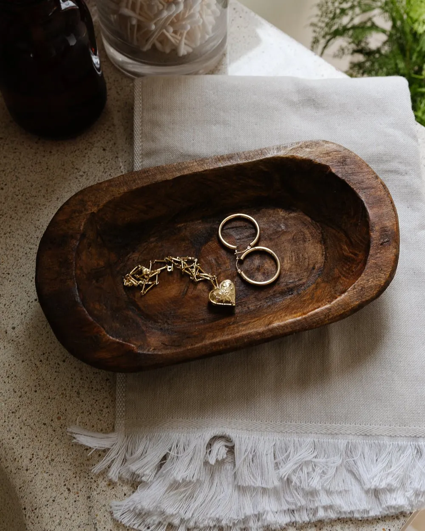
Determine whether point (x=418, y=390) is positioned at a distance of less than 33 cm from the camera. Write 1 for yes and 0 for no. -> 0
